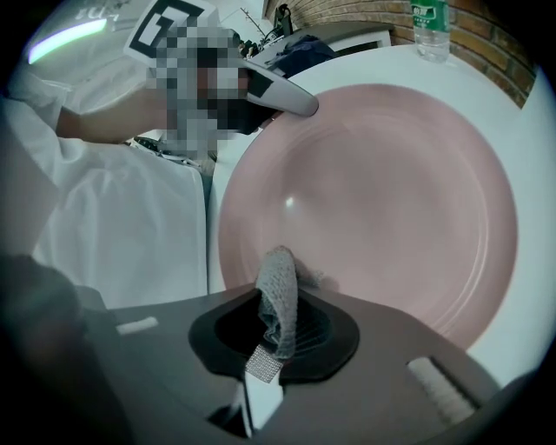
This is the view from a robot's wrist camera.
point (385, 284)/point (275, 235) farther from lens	point (275, 235)
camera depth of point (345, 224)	10.5 cm
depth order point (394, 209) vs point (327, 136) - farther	point (327, 136)
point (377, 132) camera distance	9.8 cm
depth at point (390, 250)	8.0 cm
